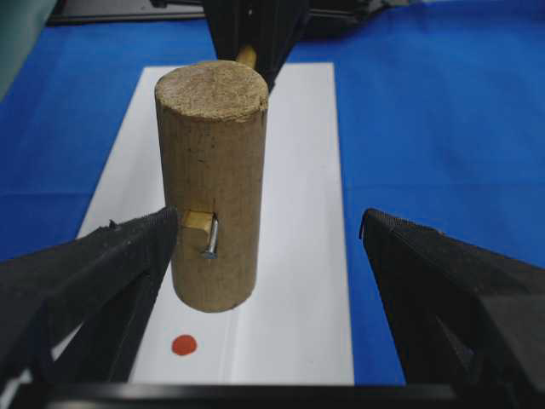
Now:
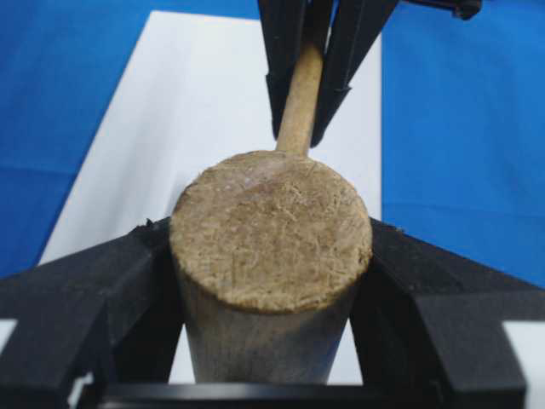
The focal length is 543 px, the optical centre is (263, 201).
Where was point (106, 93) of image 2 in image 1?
[111, 132]
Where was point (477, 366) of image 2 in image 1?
on the gripper
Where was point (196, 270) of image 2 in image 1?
moved
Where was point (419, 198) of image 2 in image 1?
[373, 180]
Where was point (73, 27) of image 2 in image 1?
[80, 87]
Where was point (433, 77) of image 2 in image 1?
[379, 91]
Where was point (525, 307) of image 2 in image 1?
on the gripper
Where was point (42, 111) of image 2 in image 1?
[60, 150]
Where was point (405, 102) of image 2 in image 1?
[357, 112]
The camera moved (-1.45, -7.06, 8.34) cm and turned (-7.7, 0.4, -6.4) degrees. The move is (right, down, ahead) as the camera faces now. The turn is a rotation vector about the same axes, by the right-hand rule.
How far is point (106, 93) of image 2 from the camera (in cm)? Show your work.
Same point in image 1: (111, 132)
Lens distortion: small
With the camera's turn undone = (111, 132) rotated by (7.7, -0.4, 6.4) degrees = (116, 39)
Shift in y = 39 - 93 = -54 px
Pixels from centre = 39 - 201 = -162 px
Depth = (focal length * move down - pixels from centre * move ahead) / shift = (543 * (-7.06) - (-162) * 8.34) / (-54) = (-3833.58 - (-1351.08)) / (-54) = -2482.5 / (-54) = 46.0 cm
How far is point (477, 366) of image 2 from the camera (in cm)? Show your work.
Same point in image 1: it moves with the camera, so can't triangulate
Depth ≈ 7.7 cm
